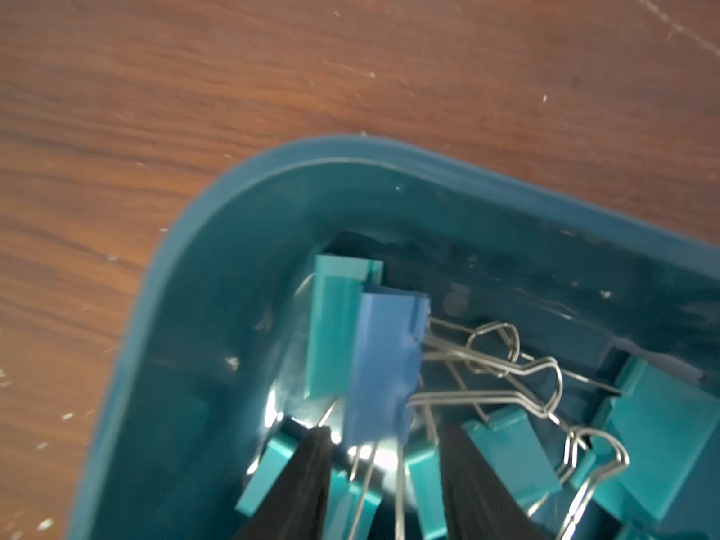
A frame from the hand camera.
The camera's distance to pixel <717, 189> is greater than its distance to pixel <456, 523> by 40 millimetres.
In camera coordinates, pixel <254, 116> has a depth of 143 millimetres.
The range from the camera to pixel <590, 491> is 116 millimetres.
